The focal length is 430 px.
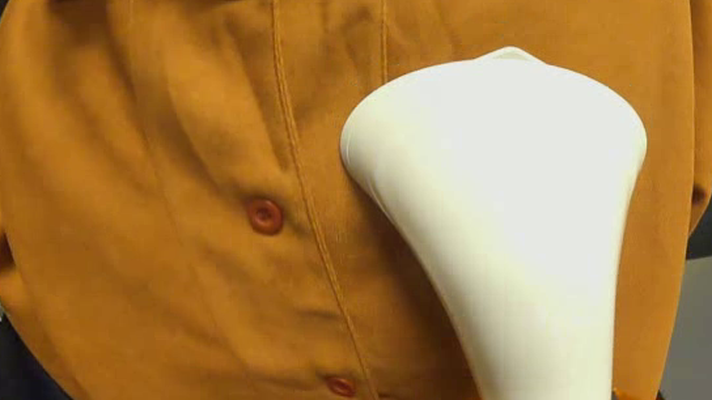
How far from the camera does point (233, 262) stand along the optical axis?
0.162m

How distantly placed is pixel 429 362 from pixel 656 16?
7.34 inches

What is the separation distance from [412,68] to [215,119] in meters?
0.072

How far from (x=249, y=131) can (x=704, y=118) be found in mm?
179

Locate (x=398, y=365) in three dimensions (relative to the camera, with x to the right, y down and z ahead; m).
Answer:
(0.013, 0.079, 0.170)

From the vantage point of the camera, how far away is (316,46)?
0.139 meters

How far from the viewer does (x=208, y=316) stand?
0.560 ft

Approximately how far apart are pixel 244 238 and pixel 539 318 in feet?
0.360

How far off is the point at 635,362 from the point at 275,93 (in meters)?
0.206

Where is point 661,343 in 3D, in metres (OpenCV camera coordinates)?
(0.138, 0.081, 0.154)

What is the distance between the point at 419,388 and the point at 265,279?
85 mm

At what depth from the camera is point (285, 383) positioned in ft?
0.601

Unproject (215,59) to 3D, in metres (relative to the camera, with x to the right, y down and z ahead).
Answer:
(-0.055, -0.053, 0.139)

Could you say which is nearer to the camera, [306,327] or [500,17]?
[500,17]

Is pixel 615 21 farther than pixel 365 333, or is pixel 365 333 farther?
pixel 365 333

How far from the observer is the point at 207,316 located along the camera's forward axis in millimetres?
171

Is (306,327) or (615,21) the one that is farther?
(306,327)

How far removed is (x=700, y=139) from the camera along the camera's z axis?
0.436ft

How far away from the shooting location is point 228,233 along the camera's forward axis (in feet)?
0.521

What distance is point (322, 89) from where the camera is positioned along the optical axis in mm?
144

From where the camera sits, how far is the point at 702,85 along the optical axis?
0.417 ft
